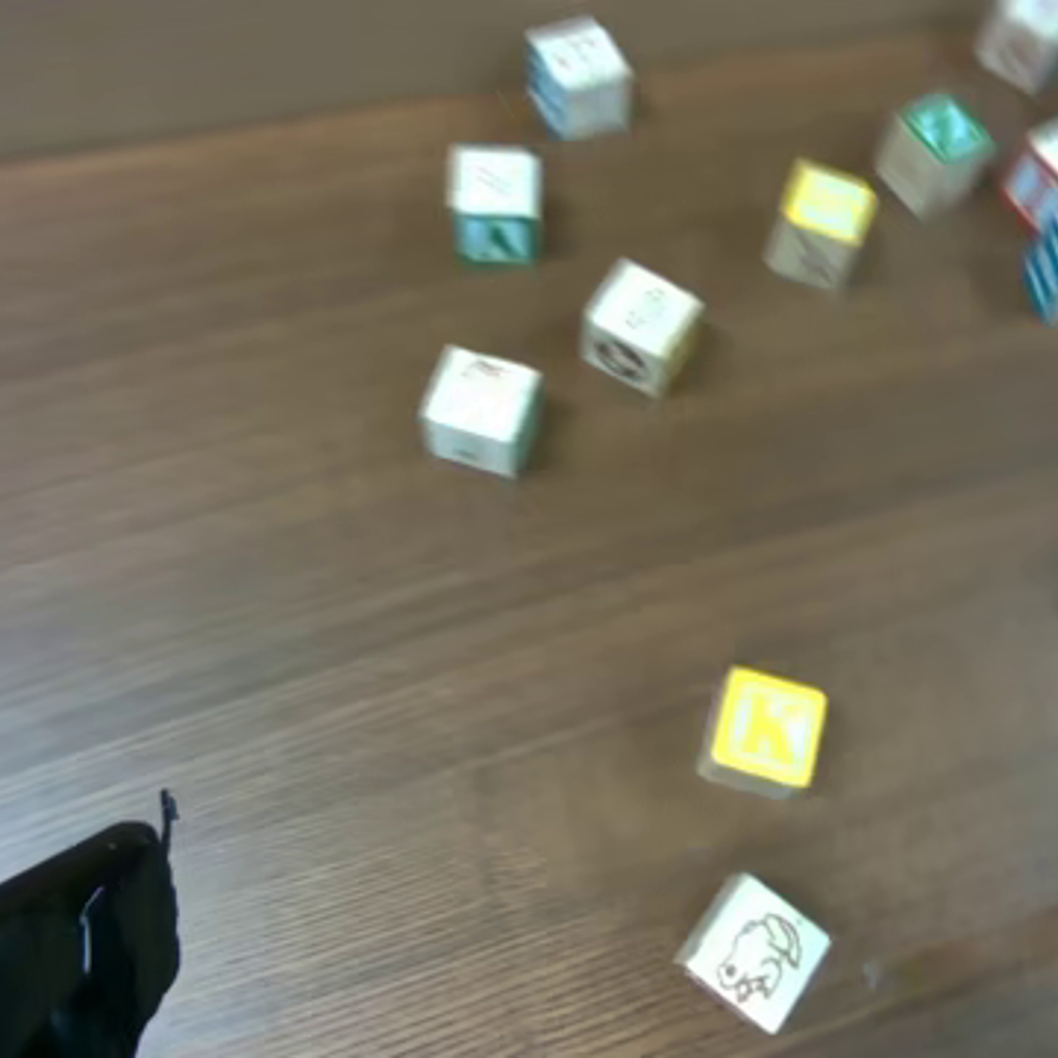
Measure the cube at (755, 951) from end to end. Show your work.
True size ≈ 3.3 cm
Edges: (702, 916), (808, 986)
Size in the image = √((808 − 702)² + (986 − 916)²) = 127 px
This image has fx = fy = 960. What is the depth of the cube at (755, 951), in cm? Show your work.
Depth = focal length × true size / size in the image = 960 × 3.3 / 127 = 24.9 cm
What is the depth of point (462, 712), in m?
0.31
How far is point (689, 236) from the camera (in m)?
0.39
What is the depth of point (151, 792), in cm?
28.8
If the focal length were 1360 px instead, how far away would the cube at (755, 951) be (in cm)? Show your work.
Depth = focal length × true size / size in the image = 1360 × 3.3 / 127 = 35.3 cm
